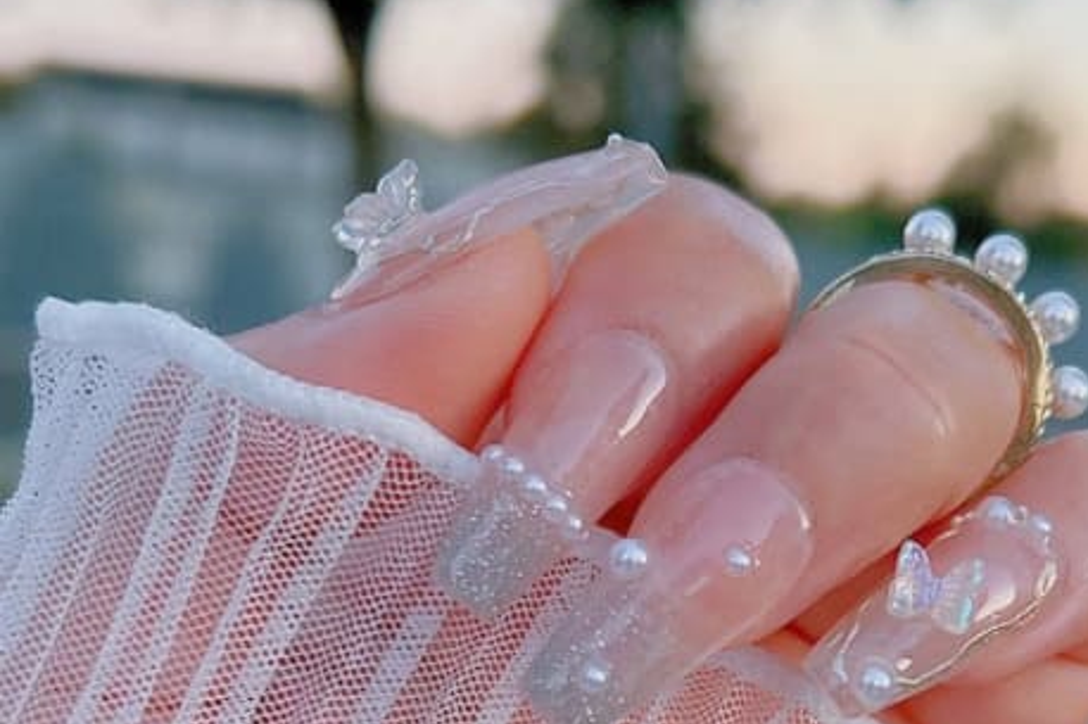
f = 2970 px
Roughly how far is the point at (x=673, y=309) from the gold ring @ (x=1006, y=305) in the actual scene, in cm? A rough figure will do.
3 cm
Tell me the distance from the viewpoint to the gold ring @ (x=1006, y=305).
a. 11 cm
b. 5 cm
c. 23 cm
c
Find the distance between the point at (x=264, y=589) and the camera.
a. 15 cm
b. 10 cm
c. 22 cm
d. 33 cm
c
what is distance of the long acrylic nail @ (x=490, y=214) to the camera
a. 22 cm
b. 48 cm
a
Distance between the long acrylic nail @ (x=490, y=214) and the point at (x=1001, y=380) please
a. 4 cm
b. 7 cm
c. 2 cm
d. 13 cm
a
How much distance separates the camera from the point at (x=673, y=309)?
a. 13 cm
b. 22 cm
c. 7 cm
b
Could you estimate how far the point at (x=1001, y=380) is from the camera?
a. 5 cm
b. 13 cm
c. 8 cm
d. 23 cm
d
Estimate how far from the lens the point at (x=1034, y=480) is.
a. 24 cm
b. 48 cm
a
